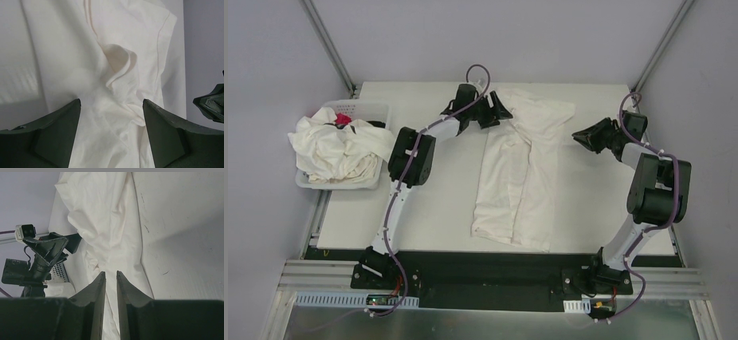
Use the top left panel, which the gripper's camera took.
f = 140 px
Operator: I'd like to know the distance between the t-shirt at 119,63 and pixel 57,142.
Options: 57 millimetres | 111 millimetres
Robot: 111 millimetres
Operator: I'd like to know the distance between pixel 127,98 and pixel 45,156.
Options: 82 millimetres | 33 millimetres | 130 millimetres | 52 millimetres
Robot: 130 millimetres
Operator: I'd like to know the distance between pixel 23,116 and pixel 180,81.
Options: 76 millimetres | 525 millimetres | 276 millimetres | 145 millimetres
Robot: 525 millimetres
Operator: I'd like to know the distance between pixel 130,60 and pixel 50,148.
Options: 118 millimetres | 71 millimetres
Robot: 118 millimetres
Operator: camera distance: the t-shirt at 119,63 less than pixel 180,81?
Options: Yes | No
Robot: Yes
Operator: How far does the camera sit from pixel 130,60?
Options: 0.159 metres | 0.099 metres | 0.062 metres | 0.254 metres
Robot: 0.159 metres
